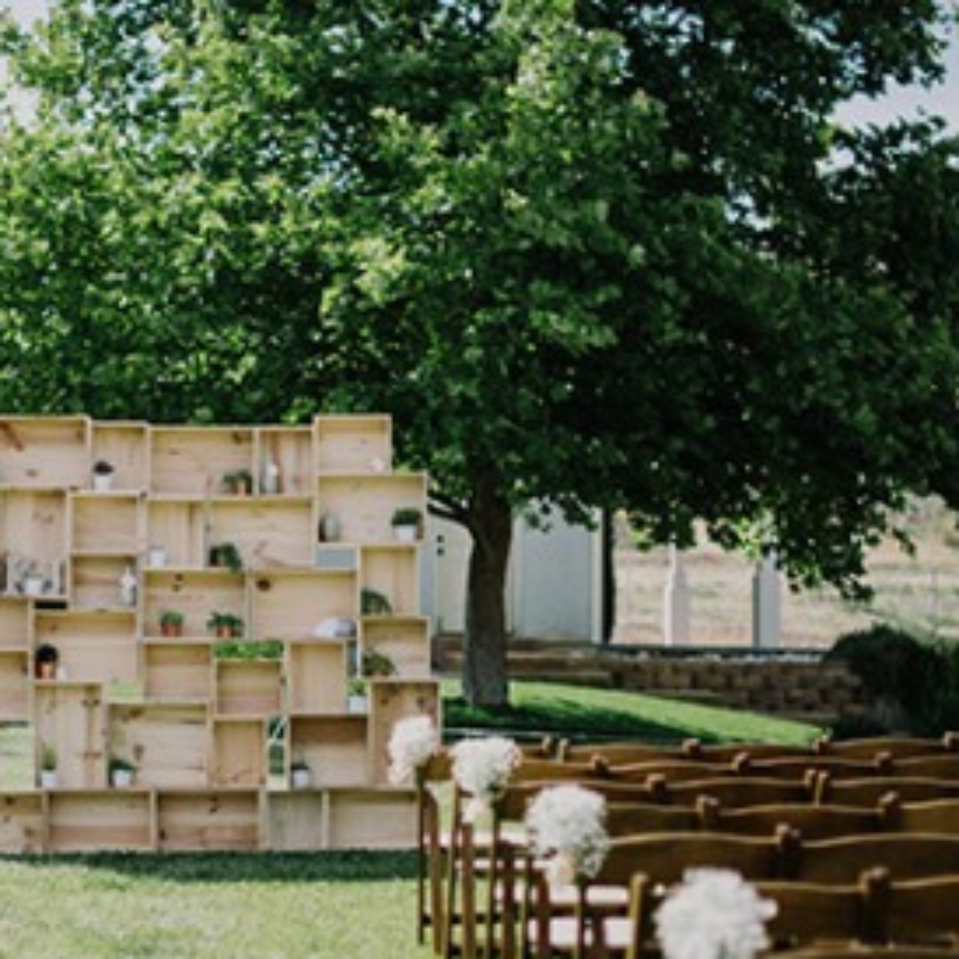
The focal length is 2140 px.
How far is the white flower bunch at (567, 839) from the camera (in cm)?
710.9
